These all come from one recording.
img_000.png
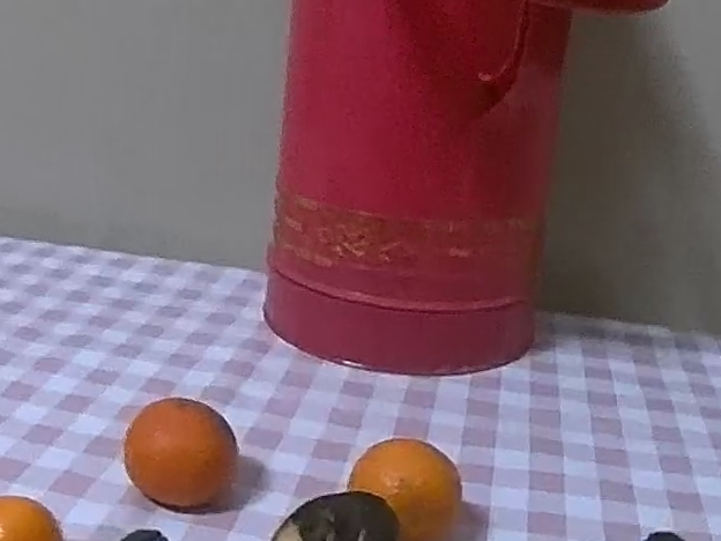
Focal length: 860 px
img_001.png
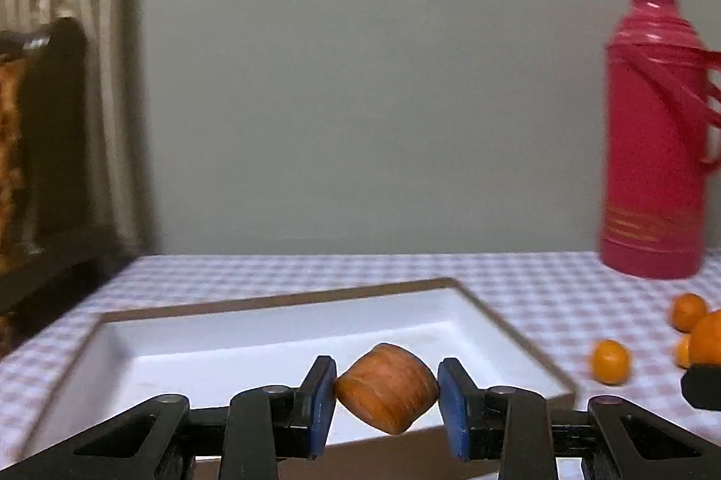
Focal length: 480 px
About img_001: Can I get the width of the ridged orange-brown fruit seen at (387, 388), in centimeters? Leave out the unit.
2.7

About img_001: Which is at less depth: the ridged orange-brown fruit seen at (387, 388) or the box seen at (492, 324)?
ridged orange-brown fruit

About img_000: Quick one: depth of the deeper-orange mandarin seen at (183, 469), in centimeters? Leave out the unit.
29.0

